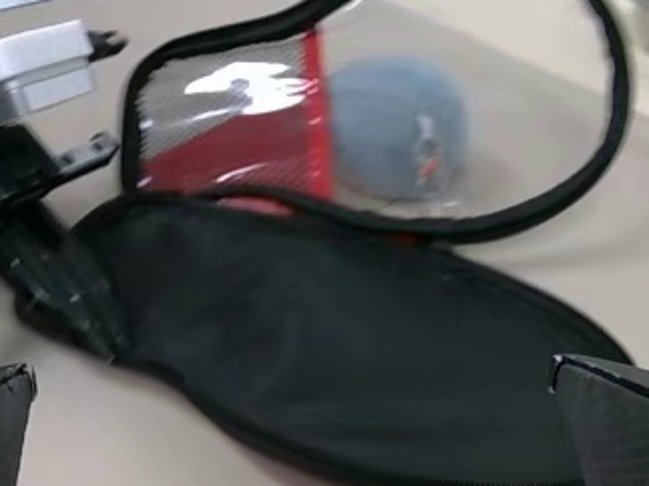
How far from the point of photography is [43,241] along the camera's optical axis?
0.335 meters

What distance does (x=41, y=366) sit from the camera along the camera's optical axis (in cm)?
32.5

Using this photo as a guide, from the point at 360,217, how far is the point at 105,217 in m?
0.128

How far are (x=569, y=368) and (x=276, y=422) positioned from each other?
0.717 ft

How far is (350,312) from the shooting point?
1.213 ft

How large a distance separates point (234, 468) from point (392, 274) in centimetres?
13.7

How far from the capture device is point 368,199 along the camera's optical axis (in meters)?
0.451

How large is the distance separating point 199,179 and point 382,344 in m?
0.146

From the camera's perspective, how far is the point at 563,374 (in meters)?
0.108

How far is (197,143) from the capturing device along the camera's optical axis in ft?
1.460

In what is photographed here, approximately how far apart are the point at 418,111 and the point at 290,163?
0.243ft

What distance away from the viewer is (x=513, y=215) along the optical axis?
0.400 metres

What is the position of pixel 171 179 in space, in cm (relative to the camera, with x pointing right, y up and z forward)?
(-8.4, 3.5, 43.3)

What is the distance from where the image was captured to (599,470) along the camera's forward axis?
0.097 meters

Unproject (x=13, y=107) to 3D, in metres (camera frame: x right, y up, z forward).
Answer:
(-0.116, 0.051, 0.286)

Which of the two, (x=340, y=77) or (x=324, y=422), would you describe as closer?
(x=324, y=422)

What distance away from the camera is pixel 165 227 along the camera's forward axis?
0.396m

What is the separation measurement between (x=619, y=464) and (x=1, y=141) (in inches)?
11.60

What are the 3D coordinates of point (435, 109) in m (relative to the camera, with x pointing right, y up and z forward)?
(0.058, 0.071, 0.449)
